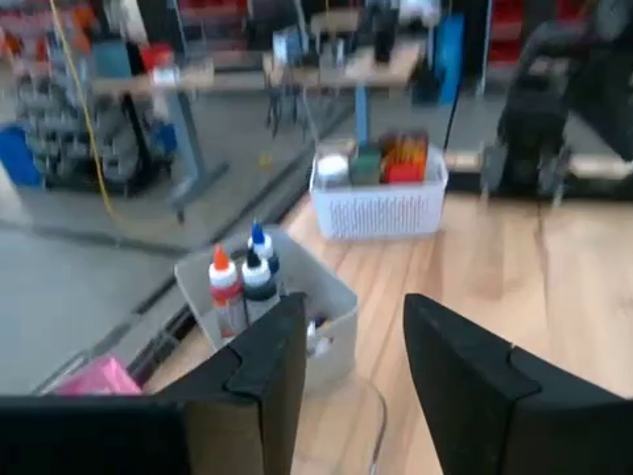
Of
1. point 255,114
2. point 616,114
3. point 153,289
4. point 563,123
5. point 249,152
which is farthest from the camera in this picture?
point 255,114

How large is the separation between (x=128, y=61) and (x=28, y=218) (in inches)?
52.68

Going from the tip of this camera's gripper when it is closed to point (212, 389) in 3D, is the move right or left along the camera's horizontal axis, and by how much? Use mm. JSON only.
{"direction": "left", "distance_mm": 25}

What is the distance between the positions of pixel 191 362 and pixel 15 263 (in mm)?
2455

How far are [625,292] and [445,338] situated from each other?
0.527m

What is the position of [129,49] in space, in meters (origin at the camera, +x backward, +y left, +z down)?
(-2.332, 1.020, -1.027)

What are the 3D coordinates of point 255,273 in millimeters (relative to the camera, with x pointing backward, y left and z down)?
(-435, 62, 37)

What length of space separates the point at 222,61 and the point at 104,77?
725mm

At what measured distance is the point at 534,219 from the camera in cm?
63.7

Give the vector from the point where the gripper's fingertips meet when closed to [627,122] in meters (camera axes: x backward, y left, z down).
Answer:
(-0.202, -0.218, -0.105)

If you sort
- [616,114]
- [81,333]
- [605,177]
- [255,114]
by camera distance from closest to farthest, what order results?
[616,114]
[605,177]
[81,333]
[255,114]

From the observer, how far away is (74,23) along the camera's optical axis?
7.947 ft

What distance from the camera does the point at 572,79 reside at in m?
0.339

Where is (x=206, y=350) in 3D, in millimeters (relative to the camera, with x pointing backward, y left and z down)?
(-473, 122, 125)

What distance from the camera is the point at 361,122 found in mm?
2320

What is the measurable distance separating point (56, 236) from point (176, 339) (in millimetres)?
2545

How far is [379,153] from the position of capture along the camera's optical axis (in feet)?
2.094

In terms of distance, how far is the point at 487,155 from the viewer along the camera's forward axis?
780 millimetres

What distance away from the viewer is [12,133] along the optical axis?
124.39 inches

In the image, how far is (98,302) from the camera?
1.984 meters

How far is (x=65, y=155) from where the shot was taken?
9.809 ft

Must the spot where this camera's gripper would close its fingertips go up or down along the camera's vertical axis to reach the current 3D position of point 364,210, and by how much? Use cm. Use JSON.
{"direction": "up", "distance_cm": 5.8}

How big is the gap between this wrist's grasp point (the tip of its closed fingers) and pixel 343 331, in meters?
0.294

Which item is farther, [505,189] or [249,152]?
[249,152]

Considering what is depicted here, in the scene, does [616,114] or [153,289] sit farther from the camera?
[153,289]

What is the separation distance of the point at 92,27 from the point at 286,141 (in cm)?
159.4
